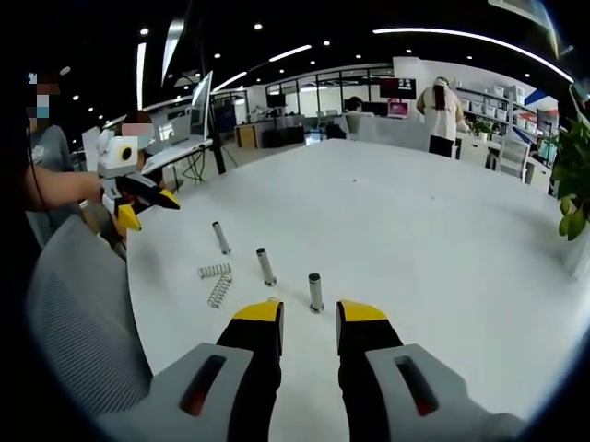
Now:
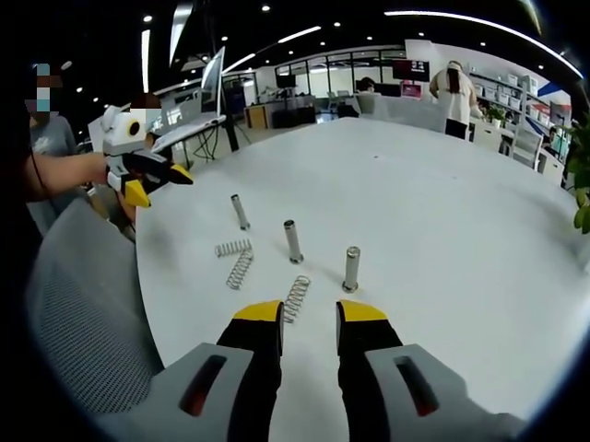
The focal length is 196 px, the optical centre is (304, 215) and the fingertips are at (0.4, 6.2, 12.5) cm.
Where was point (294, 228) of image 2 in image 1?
[266, 255]
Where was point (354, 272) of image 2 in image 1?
[318, 295]
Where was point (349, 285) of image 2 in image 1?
[316, 307]
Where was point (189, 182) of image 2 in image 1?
[176, 207]
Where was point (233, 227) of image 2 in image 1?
[215, 251]
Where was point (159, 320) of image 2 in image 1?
[148, 333]
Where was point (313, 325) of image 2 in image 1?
[293, 338]
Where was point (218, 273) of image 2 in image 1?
[201, 292]
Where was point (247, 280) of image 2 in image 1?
[226, 300]
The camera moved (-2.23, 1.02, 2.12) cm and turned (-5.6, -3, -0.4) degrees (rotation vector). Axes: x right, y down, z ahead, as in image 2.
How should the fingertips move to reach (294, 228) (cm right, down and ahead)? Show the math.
Match in image 1: (266, 255)
Lens distortion: too large to triangulate
Depth ≈ 20.1 cm
Right of the camera = (x - centre x) · depth / focal length = (294 - 304) · 20.1 / 196 = -1.0 cm
Down from the camera = (y - centre y) · depth / focal length = (228 - 215) · 20.1 / 196 = 1.3 cm
Offset = (right, down, depth) - fingertips = (-1.0, 1.3, 20.1) - (0.4, 6.2, 12.5) = (-1.4, -4.9, 7.6) cm
Would the fingertips close on that exact spot? no
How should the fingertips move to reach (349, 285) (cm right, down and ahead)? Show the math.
Match in image 1: (316, 307)
Lens distortion: too large to triangulate
Depth ≈ 18.4 cm
Right of the camera ≈ 4.6 cm
Down from the camera ≈ 7.0 cm
Offset = (right, down, depth) - fingertips = (4.6, 7.0, 18.4) - (0.4, 6.2, 12.5) = (4.2, 0.8, 5.9) cm
Would the fingertips close on that exact spot? no
